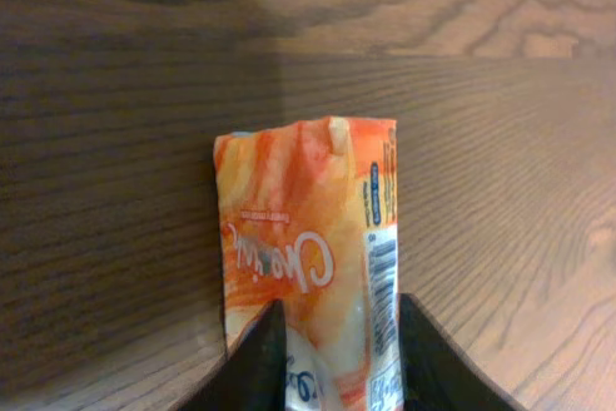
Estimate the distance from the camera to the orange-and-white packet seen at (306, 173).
3.5 inches
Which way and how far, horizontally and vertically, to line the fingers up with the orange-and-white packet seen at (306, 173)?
0.2 inches left / 1.4 inches up
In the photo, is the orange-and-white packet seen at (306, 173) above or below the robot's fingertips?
above
